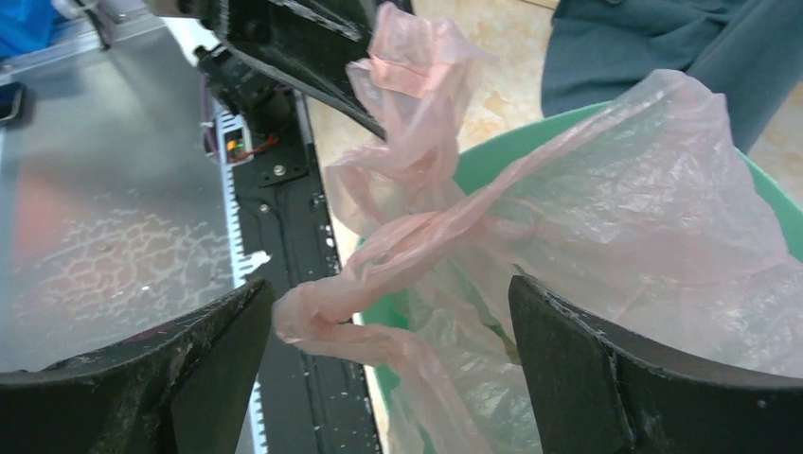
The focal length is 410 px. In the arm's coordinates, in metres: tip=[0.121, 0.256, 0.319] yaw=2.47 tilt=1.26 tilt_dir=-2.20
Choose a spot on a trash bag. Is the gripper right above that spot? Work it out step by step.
Trash bag: at (626, 213)
Going straight down, the gripper lands at: (390, 286)
Gap right in the picture ~ 0.080 m
Gap up in the picture ~ 0.019 m
Picture right, in the arm's axes = (cos(yaw), sin(yaw)) = (cos(2.47), sin(2.47)) = (-0.783, 0.622)
Picture up, in the arm's axes = (-sin(yaw), cos(yaw)) = (-0.622, -0.783)
Move = gap right * picture right + gap up * picture up = 0.080 * (-0.783, 0.622) + 0.019 * (-0.622, -0.783) = (-0.074, 0.035) m
Goal = tip + move = (0.121, 0.256) + (-0.074, 0.035) = (0.047, 0.291) m
Distance to move = sqrt((-0.074)**2 + 0.035**2) = 0.082 m
Lined up (within 0.02 m)? 0.082 >= 0.02, so no
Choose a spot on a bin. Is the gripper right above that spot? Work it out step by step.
Bin: at (486, 160)
Going straight down, the gripper lands at: (390, 286)
Gap right in the picture ~ 0.045 m
Gap up in the picture ~ 0.085 m
Picture right, in the arm's axes = (cos(yaw), sin(yaw)) = (cos(2.47), sin(2.47)) = (-0.783, 0.622)
Picture up, in the arm's axes = (-sin(yaw), cos(yaw)) = (-0.622, -0.783)
Move = gap right * picture right + gap up * picture up = 0.045 * (-0.783, 0.622) + 0.085 * (-0.622, -0.783) = (-0.088, -0.039) m
Goal = tip + move = (0.121, 0.256) + (-0.088, -0.039) = (0.033, 0.217) m
Distance to move = sqrt((-0.088)**2 + (-0.039)**2) = 0.096 m
Lined up (within 0.02 m)? 0.096 >= 0.02, so no
